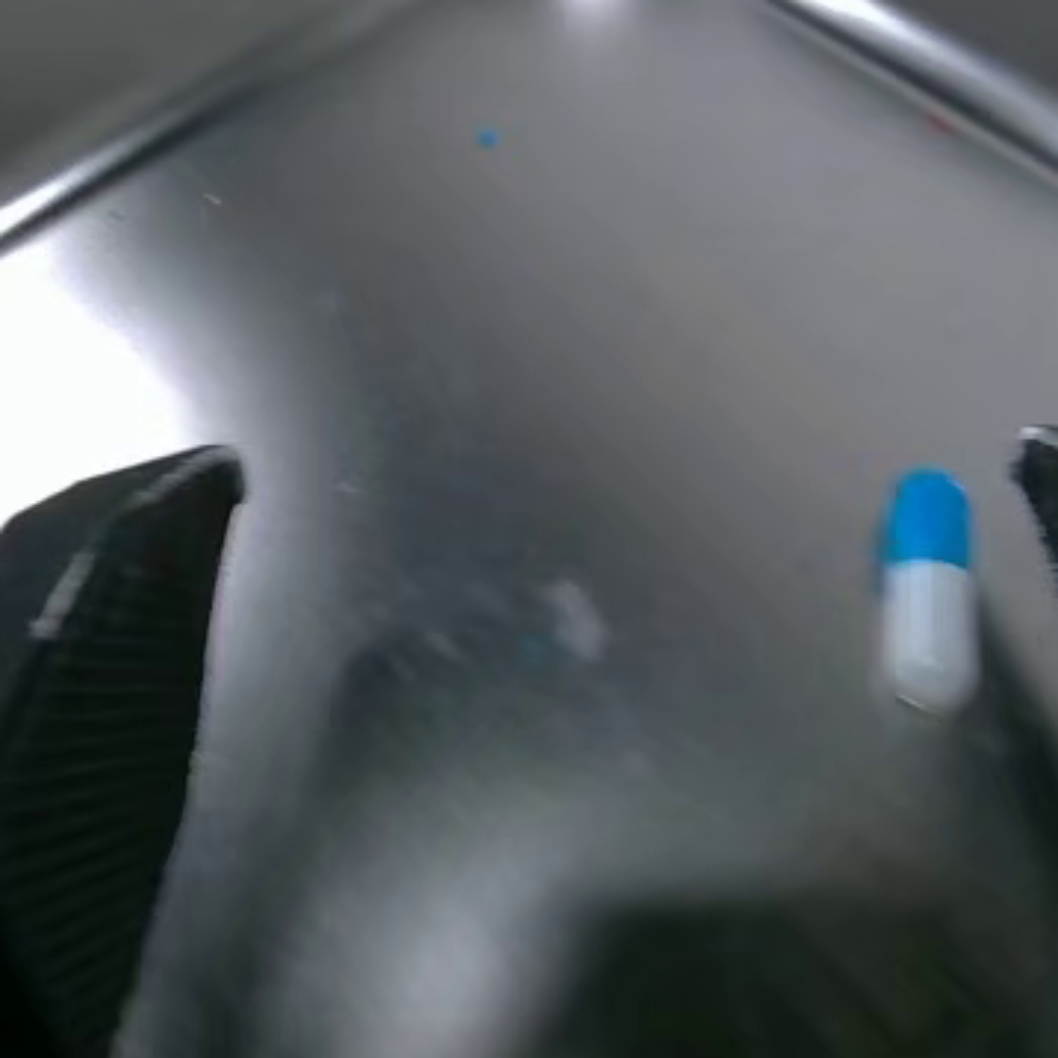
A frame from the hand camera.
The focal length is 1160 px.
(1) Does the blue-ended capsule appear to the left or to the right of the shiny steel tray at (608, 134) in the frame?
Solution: right
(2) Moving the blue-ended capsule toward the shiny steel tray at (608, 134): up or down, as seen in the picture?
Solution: up
